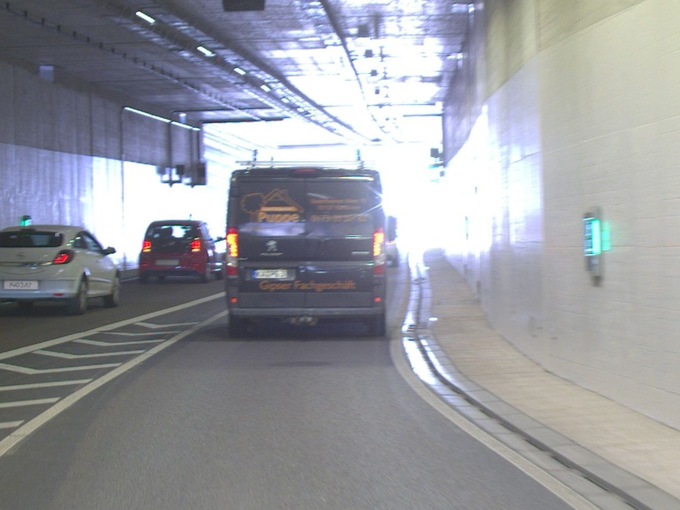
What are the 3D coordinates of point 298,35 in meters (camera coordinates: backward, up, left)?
(-37.54, 4.30, 0.81)

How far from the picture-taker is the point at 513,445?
12768mm

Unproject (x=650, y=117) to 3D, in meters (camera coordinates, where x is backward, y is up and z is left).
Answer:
(-13.94, 1.01, -2.29)

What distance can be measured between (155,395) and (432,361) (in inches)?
180

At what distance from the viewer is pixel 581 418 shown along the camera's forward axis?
46.2 ft

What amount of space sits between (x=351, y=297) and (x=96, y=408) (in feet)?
26.3

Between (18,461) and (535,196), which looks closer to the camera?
(18,461)

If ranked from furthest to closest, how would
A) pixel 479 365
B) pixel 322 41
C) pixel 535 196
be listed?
pixel 322 41 > pixel 535 196 > pixel 479 365

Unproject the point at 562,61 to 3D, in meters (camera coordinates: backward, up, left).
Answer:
(-17.70, 1.80, -2.08)

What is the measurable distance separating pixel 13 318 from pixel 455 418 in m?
15.9

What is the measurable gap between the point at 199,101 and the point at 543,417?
44.6 metres

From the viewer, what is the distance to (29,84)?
40319mm

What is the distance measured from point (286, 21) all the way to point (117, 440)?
73.1 ft

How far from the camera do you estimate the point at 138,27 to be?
35288 mm

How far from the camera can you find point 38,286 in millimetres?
29223

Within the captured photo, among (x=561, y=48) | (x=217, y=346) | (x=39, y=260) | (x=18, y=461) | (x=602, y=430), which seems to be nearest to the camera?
(x=18, y=461)

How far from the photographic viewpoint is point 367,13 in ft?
110

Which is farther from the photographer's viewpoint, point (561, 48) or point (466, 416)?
point (561, 48)

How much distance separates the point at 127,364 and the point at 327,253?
3863mm

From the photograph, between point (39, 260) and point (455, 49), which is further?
point (455, 49)

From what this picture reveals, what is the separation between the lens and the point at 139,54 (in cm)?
4089

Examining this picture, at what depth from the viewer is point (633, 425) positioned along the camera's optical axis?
13578 millimetres

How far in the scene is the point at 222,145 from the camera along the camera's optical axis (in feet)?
231
